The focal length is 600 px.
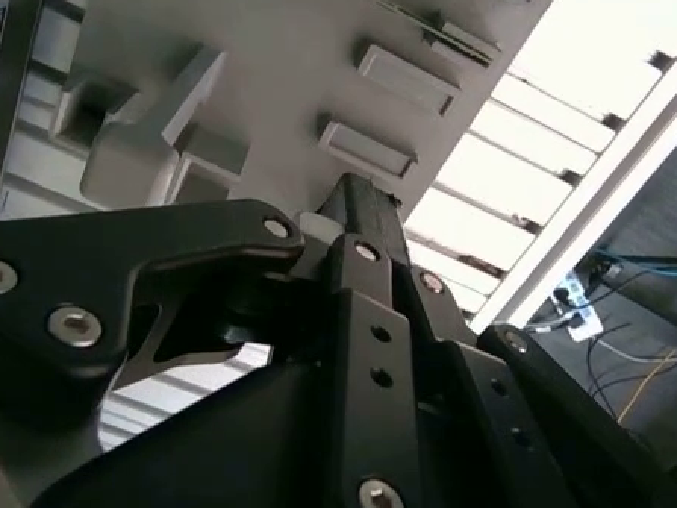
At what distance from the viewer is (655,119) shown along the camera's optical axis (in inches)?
13.78

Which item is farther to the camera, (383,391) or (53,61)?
(53,61)

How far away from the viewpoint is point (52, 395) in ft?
0.225

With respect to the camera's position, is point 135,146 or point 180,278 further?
point 135,146

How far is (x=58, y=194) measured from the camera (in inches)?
14.95

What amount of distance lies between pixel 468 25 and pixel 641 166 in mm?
142

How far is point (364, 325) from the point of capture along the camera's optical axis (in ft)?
0.318

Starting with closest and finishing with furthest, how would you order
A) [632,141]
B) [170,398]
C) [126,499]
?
[126,499], [632,141], [170,398]

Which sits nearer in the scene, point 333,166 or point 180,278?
point 180,278

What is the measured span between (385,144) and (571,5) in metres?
0.122

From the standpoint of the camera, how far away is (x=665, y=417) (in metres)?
1.615

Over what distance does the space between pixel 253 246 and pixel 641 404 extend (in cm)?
172.8

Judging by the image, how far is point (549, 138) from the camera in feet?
1.176

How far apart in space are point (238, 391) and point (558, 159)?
328 millimetres

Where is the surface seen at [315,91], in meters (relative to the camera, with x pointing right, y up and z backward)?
(-0.013, 0.091, -0.335)

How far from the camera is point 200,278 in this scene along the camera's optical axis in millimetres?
103

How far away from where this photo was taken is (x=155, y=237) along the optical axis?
0.097 metres

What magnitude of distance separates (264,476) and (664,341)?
160.7cm

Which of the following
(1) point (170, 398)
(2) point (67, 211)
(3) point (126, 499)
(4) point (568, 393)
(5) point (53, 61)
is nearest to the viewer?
(3) point (126, 499)

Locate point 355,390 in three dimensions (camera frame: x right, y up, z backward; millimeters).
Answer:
(2, -18, -81)

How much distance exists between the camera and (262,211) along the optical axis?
12.0 centimetres

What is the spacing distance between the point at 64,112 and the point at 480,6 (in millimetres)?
223

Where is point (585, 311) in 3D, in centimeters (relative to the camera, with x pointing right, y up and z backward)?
(57.2, -13.3, -141.1)
